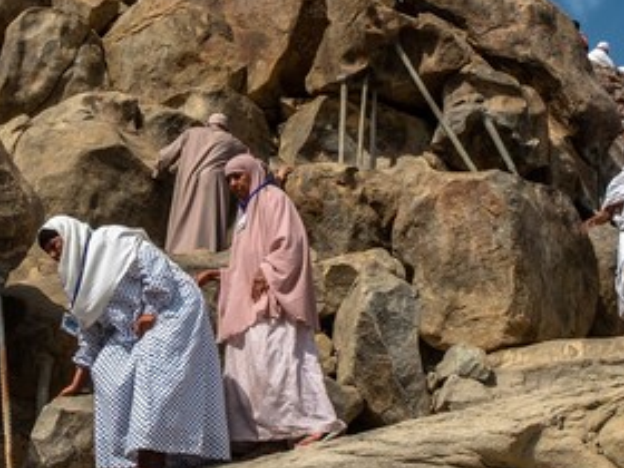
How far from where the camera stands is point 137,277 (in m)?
6.09

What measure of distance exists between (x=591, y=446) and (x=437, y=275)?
401cm

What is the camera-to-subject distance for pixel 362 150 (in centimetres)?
1299

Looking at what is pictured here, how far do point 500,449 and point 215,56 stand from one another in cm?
892

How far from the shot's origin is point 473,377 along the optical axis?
740 cm

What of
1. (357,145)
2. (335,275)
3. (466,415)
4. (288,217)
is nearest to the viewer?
(466,415)

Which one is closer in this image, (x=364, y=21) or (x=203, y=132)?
(x=203, y=132)

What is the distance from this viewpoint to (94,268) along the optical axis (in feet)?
19.8

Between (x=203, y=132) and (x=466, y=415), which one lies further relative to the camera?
(x=203, y=132)

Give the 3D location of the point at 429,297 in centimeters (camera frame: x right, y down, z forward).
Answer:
(81, 44, 882)

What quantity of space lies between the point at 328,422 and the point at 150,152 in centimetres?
420

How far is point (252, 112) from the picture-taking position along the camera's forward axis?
12646mm

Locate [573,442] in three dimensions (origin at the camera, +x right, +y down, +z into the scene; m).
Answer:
(1.00, 0.79, 4.91)

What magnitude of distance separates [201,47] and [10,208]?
6776 millimetres

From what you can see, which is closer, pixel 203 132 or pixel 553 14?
pixel 203 132

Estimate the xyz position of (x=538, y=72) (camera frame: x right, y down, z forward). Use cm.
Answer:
(248, -178, 1388)

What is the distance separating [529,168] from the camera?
13.1 m

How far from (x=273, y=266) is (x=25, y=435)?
1.64 m

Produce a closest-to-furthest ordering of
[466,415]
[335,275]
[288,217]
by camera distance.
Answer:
[466,415] → [288,217] → [335,275]

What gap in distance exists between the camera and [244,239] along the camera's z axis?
22.2 feet

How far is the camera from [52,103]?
13.0 meters

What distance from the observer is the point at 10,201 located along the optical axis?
22.3 feet

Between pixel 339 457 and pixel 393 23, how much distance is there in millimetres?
8692
